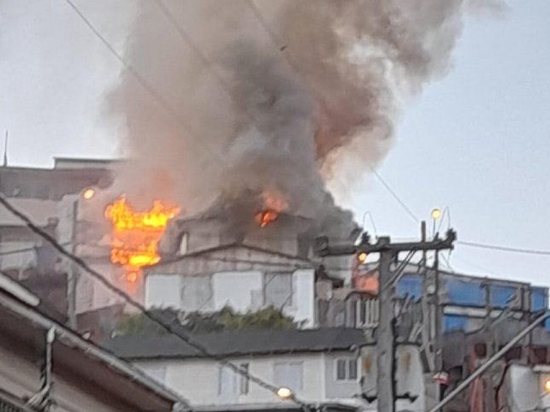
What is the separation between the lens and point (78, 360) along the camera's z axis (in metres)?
18.9

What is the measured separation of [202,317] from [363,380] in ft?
117

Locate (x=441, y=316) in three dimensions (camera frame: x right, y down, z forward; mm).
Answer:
(6239, 4143, 55221)

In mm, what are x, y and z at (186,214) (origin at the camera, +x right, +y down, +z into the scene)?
(-4499, 459, 75374)

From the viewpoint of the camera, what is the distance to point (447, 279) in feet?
229

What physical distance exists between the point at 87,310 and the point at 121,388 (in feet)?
154

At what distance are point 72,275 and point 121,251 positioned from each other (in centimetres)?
913

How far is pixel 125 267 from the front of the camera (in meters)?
72.0

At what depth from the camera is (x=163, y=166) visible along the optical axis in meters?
78.1

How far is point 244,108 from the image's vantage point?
75.4m

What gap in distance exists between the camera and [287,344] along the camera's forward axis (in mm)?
50188

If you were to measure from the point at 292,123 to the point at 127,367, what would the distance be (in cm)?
5374

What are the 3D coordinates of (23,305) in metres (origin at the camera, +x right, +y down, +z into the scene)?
(-2.91, 1.15, 17.09)

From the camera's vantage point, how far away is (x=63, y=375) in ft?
63.0

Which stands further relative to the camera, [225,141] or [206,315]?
[225,141]

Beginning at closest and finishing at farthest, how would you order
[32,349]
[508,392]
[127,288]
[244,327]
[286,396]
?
[32,349]
[286,396]
[508,392]
[244,327]
[127,288]

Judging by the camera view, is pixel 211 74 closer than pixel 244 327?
No

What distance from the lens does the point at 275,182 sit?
2931 inches

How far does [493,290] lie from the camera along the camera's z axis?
70191 millimetres

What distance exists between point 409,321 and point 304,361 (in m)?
3.96

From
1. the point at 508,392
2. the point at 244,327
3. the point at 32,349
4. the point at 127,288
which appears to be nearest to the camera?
the point at 32,349

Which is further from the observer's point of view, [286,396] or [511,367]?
[511,367]

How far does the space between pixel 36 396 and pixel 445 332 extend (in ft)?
128
